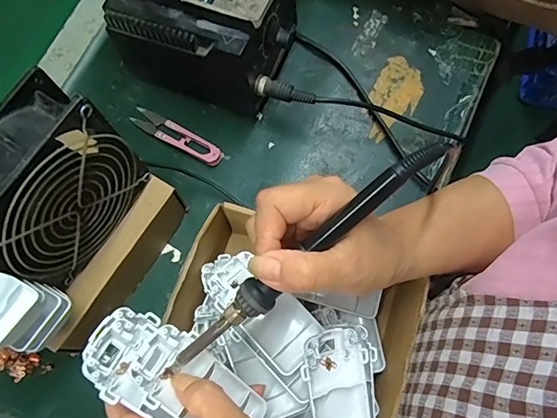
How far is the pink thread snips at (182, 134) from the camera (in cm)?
42.9
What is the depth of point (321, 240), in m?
0.242
